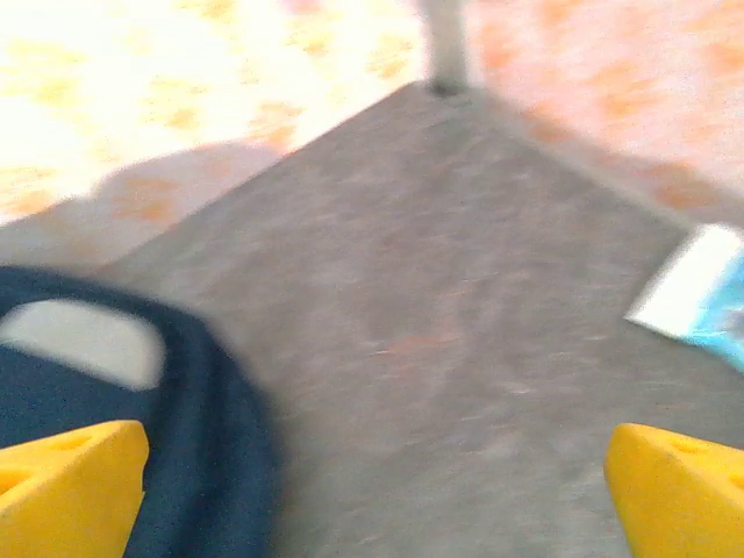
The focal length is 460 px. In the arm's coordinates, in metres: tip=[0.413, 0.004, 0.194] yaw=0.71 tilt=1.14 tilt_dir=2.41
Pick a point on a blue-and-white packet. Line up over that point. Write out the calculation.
Blue-and-white packet: pixel (698, 297)
Where the gripper would land: (474, 554)
Error right in the picture ≈ 0.149 m
Error up in the picture ≈ 0.124 m
Picture right, in the arm's axes = (cos(yaw), sin(yaw)) = (cos(0.71), sin(0.71)) = (0.758, 0.652)
Picture up, in the arm's axes = (-sin(yaw), cos(yaw)) = (-0.652, 0.758)
Move = error right × picture right + error up × picture up = 0.149 × (0.758, 0.652) + 0.124 × (-0.652, 0.758) = (0.032, 0.191) m
Goal = tip + move = (0.413, 0.004) + (0.032, 0.191) = (0.445, 0.195) m
Length of the move = √(0.032² + 0.191²) = 0.194 m
Already lined up (within 0.02 m)? 0.194 ≥ 0.02, so no
